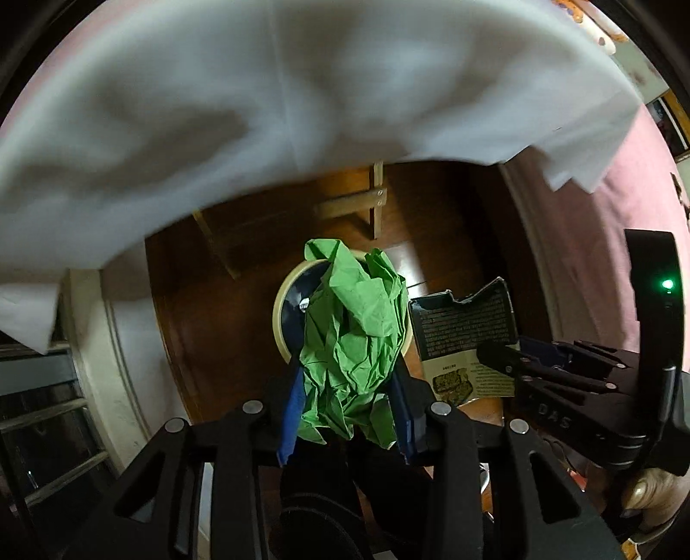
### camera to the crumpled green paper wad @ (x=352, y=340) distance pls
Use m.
0.104 m.

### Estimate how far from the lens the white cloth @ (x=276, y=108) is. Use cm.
8.9 cm.

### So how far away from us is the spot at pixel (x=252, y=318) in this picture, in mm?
669 mm.

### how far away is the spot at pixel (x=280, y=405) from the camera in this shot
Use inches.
3.1 in.

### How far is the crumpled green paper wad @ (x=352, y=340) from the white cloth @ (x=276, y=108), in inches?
4.0 in.

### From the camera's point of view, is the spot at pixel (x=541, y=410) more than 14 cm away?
No.

